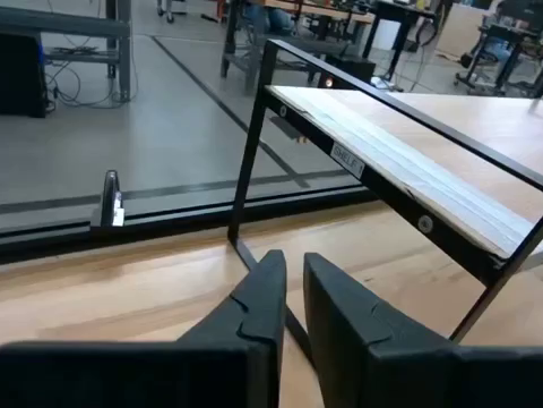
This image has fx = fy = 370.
Give the depth of point [240, 73] relative to the camera. I need it in centimetres.
Measured from the camera, point [240, 73] is 381 centimetres away.

How far is point [167, 151] from me, looking through this camera? I need it in centimetres.
The camera sees point [167, 151] at a depth of 224 centimetres.

From the camera, how far is point [184, 71]? I need it in centimetres.
Seen from the camera, point [184, 71] lies at a depth of 359 centimetres.

